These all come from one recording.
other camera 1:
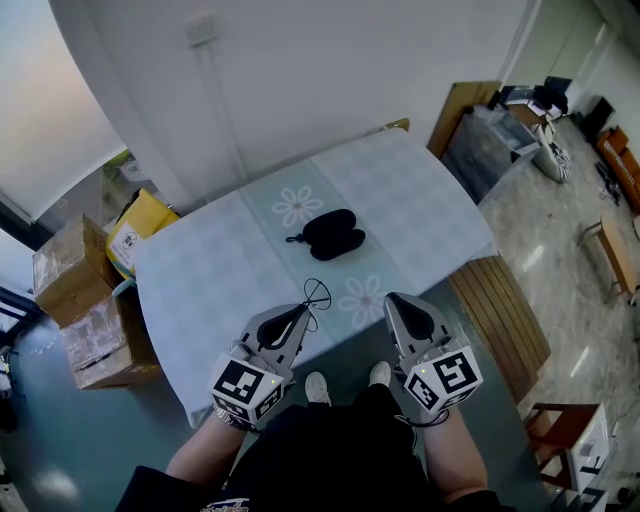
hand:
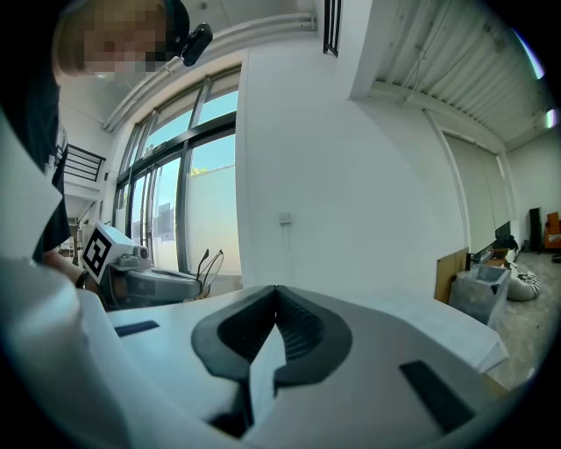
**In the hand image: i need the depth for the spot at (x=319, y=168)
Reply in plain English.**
The spot at (x=319, y=168) sits about 94.9 centimeters away.

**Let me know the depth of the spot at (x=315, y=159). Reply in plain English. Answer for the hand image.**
Around 96.1 centimeters.

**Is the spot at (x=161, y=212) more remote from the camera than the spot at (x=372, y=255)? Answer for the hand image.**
Yes.

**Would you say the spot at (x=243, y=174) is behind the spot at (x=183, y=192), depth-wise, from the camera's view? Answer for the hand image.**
No.

